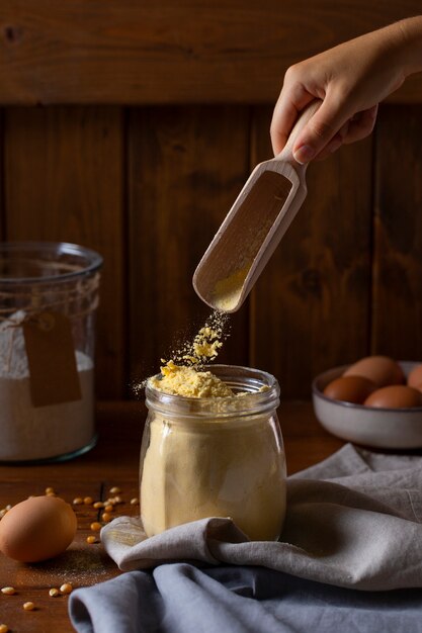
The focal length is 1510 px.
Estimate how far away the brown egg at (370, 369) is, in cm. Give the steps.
Edges: (352, 364), (405, 381)
True size ≈ 5.1 cm
Size in the image = √((405 - 352)² + (381 - 364)²) = 56 px
Distance = focal length × true size / size in the image = 1510 × 5.1 / 56 = 137.5 cm
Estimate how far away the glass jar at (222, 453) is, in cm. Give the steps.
Edges: (250, 368), (250, 539)
True size ≈ 11.8 cm
Size in the image = 539 - 368 = 171 px
Distance = focal length × true size / size in the image = 1510 × 11.8 / 171 = 104.2 cm
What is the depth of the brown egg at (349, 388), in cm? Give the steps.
Edges: (327, 385), (372, 392)
True size ≈ 4.1 cm
Size in the image = √((372 - 327)² + (392 - 385)²) = 46 px
Distance = focal length × true size / size in the image = 1510 × 4.1 / 46 = 134.6 cm
